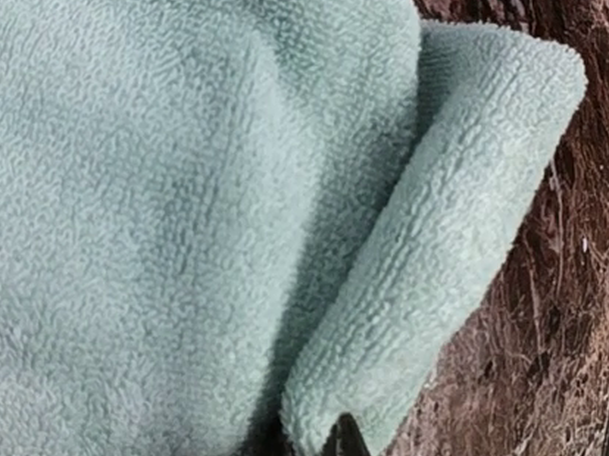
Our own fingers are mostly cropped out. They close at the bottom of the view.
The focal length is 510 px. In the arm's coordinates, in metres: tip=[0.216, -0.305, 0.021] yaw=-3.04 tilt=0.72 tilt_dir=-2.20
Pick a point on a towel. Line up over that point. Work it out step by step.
Towel: pixel (183, 191)
Going straight down, the gripper lands at: (286, 417)
Gap right in the picture ≈ -0.026 m
Gap up in the picture ≈ 0.049 m
Picture right, in the arm's axes = (cos(yaw), sin(yaw)) = (cos(-3.04), sin(-3.04)) = (-0.995, -0.101)
Picture up, in the arm's axes = (-sin(yaw), cos(yaw)) = (0.101, -0.995)
Move = gap right × picture right + gap up × picture up = -0.026 × (-0.995, -0.101) + 0.049 × (0.101, -0.995) = (0.031, -0.046) m
Target = tip + move = (0.216, -0.305) + (0.031, -0.046) = (0.247, -0.351) m
Length of the move = √(0.031² + (-0.046)²) = 0.055 m
Lined up before moving (within 0.02 m)? 0.055 ≥ 0.02, so no
